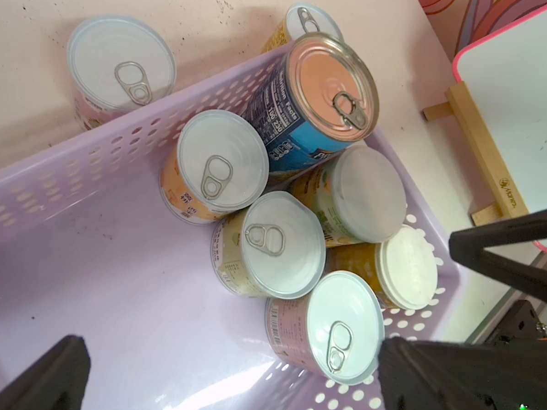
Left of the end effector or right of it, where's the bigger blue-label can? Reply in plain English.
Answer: Right!
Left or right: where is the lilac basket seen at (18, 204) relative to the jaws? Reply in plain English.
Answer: Going by the photo, left.
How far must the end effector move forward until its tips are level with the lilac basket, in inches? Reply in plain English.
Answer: About 3.7 inches along the axis.
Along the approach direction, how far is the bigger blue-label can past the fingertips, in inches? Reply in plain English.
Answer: 5.8 inches.
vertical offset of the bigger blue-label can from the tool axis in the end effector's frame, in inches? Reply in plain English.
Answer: Estimate: 1.2 inches up.
